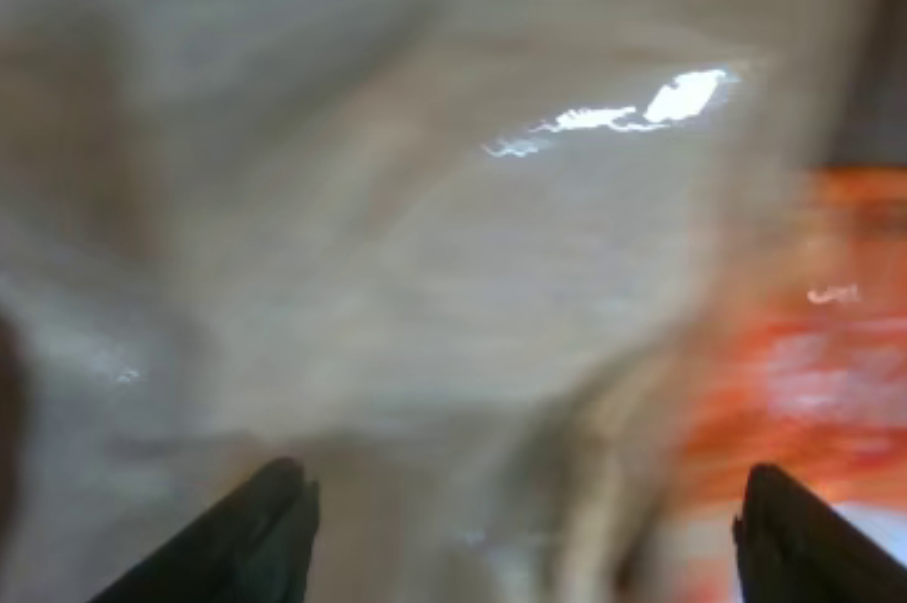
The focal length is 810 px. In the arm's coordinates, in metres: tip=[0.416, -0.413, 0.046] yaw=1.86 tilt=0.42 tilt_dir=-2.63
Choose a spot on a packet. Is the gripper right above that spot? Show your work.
Packet: at (868, 389)
Spot straight below the gripper: (547, 402)
Offset right in the picture ≈ 0.047 m
Offset up in the picture ≈ 0.010 m
Picture right, in the arm's axes = (cos(yaw), sin(yaw)) = (cos(1.86), sin(1.86)) = (-0.285, 0.958)
Picture up, in the arm's axes = (-sin(yaw), cos(yaw)) = (-0.958, -0.285)
Move = offset right × picture right + offset up × picture up = 0.047 × (-0.285, 0.958) + 0.010 × (-0.958, -0.285) = (-0.023, 0.042) m
Goal = tip + move = (0.416, -0.413) + (-0.023, 0.042) = (0.393, -0.371) m
Length of the move = √((-0.023)² + 0.042²) = 0.048 m
Lined up (within 0.02 m)? 0.048 ≥ 0.02, so no
